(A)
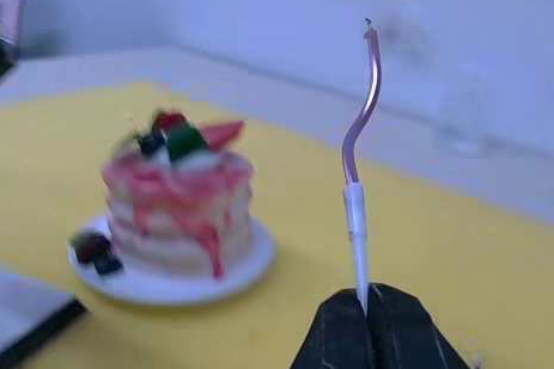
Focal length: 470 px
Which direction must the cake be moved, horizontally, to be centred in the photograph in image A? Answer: Right.
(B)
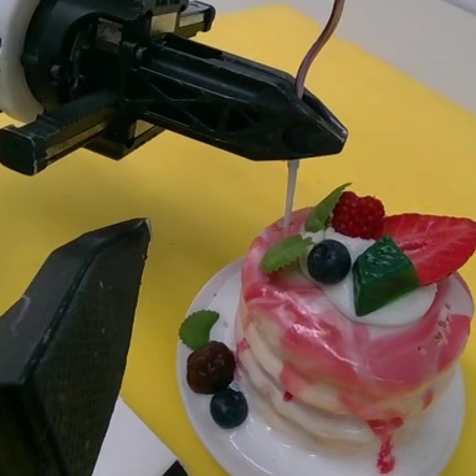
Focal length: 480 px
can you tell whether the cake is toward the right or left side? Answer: Right.
